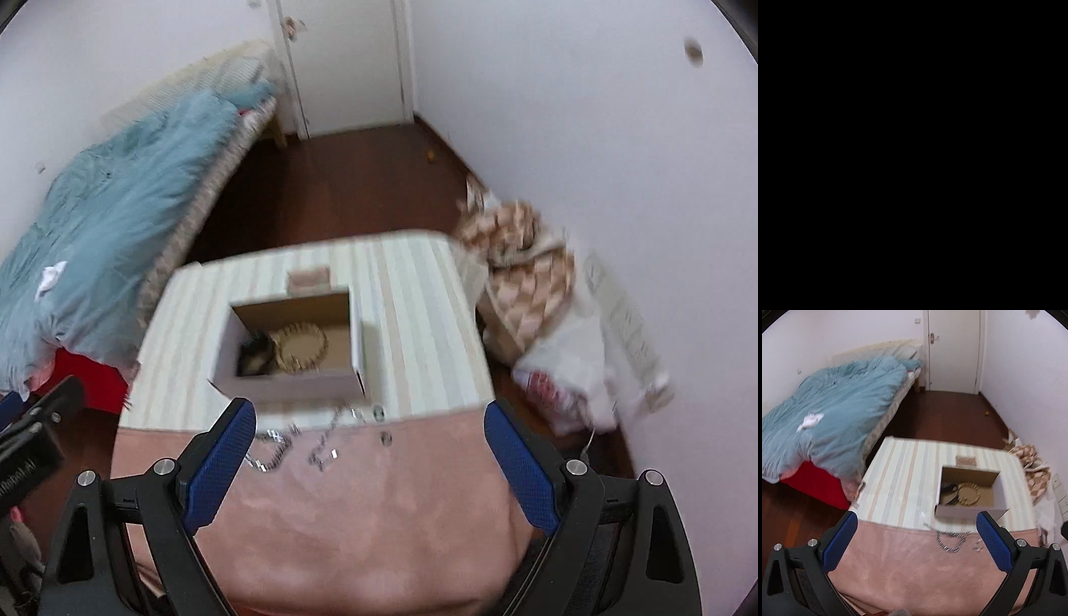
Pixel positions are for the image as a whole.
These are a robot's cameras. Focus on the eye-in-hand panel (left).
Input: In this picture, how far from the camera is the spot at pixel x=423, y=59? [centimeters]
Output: 156.0
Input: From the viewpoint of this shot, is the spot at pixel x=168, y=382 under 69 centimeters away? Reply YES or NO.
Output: YES
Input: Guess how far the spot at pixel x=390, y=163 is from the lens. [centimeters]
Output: 170.9
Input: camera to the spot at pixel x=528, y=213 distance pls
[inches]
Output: 33.2
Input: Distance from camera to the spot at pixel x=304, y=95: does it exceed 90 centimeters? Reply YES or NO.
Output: YES
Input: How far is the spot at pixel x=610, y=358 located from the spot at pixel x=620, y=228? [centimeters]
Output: 33.1
